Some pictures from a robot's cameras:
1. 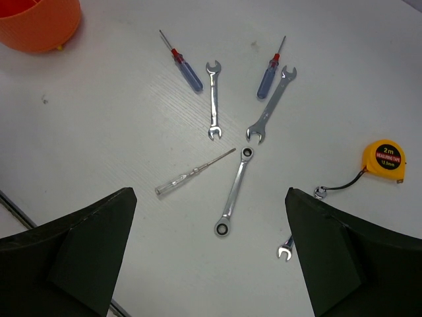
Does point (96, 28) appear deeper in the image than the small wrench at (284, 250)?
Yes
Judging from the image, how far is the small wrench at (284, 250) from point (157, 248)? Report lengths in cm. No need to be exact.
18 cm
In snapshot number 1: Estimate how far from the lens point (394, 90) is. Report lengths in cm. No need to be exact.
43 cm
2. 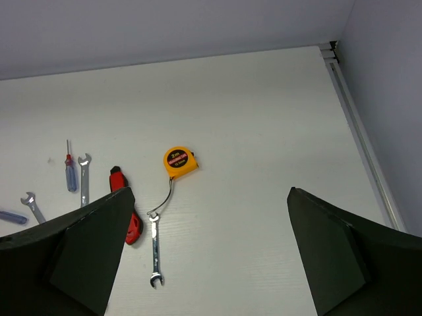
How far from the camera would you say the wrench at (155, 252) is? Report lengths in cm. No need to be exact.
43 cm
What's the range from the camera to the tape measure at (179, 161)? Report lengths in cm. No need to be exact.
48 cm
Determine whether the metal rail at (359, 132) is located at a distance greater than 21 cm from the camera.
Yes
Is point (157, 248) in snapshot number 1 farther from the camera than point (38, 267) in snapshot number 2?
Yes
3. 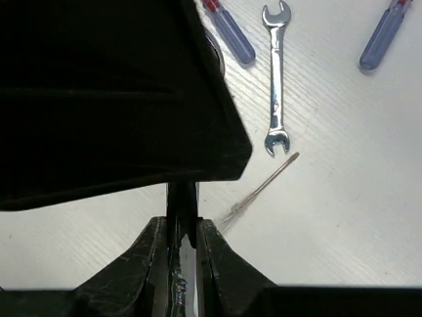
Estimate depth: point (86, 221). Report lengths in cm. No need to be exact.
34 cm
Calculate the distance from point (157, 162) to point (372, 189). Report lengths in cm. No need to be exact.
26 cm
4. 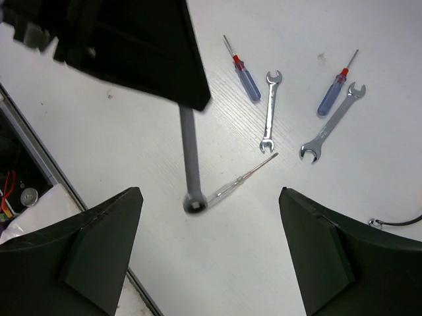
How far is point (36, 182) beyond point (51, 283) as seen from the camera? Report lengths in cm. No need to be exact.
35 cm
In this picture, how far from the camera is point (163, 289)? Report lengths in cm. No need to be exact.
36 cm
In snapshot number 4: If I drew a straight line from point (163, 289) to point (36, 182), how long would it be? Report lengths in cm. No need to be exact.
27 cm
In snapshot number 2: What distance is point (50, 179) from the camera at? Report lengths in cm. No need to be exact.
51 cm
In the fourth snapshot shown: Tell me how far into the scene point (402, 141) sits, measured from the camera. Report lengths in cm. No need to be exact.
37 cm
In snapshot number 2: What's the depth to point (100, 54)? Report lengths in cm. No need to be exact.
64 cm
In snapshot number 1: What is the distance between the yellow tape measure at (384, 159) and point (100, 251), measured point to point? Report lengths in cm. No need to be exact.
41 cm
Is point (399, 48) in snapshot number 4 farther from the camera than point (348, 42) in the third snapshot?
Yes
